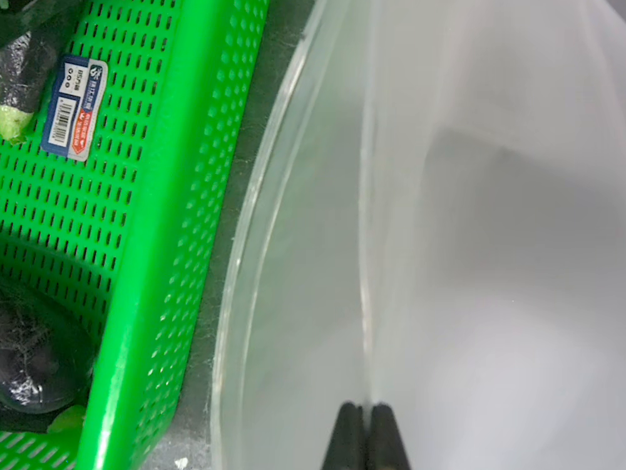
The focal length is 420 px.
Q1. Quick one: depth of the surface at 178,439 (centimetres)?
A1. roughly 25.1 centimetres

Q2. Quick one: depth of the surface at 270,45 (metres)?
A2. roughly 0.224 metres

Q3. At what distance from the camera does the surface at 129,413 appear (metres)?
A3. roughly 0.144 metres

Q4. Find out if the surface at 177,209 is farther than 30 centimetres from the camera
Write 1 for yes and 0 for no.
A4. 0

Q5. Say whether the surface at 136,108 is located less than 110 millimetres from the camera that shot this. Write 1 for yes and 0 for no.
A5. 0

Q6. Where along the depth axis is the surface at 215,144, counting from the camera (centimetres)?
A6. roughly 18.7 centimetres

